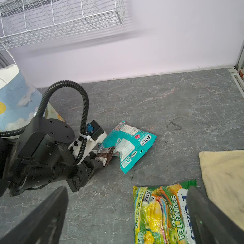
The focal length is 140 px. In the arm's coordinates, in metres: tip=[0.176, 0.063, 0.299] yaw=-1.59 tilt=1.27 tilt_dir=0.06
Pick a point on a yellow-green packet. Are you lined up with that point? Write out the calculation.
Yellow-green packet: at (164, 215)
Where the gripper would land, going straight down: (158, 241)
Offset right in the image ≈ 0.022 m
Offset up in the image ≈ 0.036 m
Image right, in the arm's axes = (cos(yaw), sin(yaw)) = (cos(-1.59), sin(-1.59)) = (-0.019, -1.000)
Image up, in the arm's axes = (-sin(yaw), cos(yaw)) = (1.000, -0.019)
Move = offset right · image right + offset up · image up = 0.022 · (-0.019, -1.000) + 0.036 · (1.000, -0.019) = (0.036, -0.023) m
Goal = tip + move = (0.176, 0.063) + (0.036, -0.023) = (0.212, 0.040) m
Length of the move = √(0.036² + (-0.023)²) = 0.043 m
Lined up (within 0.02 m)? 0.043 ≥ 0.02, so no
